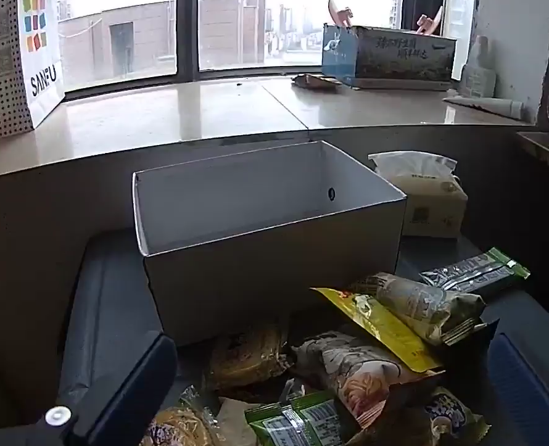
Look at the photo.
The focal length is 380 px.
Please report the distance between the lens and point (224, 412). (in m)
0.300 m

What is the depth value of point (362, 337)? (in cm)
30.4 cm

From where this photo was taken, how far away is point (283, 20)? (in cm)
103.1 cm

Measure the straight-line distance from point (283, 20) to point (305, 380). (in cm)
103.3 cm

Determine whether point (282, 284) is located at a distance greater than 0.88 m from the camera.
no

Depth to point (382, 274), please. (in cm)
37.6 cm

